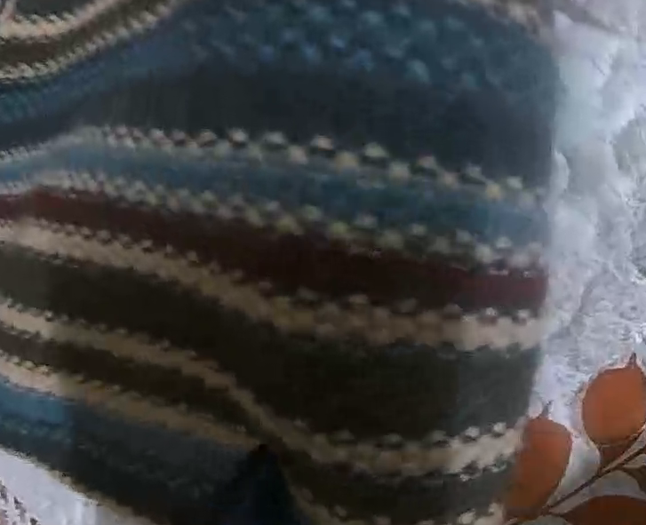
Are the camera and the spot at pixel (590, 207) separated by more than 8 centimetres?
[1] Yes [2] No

1

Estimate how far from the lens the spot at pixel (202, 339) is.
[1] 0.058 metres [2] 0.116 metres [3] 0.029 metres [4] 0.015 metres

2

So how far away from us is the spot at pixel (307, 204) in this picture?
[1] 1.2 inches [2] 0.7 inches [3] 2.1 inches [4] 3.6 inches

4

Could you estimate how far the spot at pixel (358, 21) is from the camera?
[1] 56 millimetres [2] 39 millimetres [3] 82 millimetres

3

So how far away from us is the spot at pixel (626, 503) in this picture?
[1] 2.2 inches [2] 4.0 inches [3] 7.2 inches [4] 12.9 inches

2

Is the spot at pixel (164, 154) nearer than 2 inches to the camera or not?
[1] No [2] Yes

1

